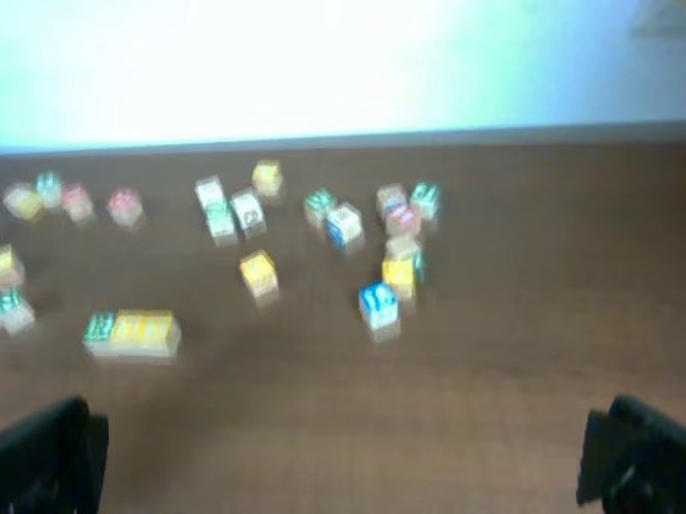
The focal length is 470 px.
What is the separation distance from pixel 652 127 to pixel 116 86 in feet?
2.635

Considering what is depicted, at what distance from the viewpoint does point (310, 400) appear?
1.432 feet

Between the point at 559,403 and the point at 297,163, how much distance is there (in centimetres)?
47.0

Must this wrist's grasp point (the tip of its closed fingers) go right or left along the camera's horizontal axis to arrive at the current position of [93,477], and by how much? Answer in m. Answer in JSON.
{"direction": "left", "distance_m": 0.044}

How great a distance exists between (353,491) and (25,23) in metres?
0.736

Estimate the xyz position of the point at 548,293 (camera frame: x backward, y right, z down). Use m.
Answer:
(-0.502, 0.217, 0.039)

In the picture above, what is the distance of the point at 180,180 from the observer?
2.278 feet

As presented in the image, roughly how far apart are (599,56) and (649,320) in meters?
0.378

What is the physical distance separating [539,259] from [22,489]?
21.38 inches

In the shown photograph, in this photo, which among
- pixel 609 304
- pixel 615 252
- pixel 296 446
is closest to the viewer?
pixel 296 446

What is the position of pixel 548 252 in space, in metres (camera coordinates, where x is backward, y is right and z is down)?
(-0.544, 0.235, -0.006)

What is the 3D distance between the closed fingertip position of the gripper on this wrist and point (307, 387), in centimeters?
36.4

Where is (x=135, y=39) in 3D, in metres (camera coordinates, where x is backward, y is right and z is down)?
(-0.639, -0.295, -0.309)

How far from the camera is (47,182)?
0.663m

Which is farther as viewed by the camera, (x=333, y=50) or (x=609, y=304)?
(x=333, y=50)

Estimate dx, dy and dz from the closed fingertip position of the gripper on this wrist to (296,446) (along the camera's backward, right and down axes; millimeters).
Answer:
(-313, -36, 133)

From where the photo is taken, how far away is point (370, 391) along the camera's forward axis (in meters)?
0.438

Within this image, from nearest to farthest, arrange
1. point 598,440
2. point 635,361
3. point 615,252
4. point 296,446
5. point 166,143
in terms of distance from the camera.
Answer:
point 598,440
point 296,446
point 635,361
point 615,252
point 166,143

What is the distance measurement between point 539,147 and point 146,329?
0.581 m

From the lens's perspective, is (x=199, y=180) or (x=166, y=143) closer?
(x=199, y=180)

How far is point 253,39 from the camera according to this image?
637 mm

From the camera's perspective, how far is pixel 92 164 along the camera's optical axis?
2.436 feet

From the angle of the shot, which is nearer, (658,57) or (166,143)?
(658,57)

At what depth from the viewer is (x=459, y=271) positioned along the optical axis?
53.3cm

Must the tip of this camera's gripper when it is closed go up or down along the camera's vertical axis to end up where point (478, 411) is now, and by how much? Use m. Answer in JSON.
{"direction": "down", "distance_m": 0.104}

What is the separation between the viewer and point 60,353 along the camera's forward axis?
491 mm

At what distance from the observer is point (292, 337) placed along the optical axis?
0.486 m
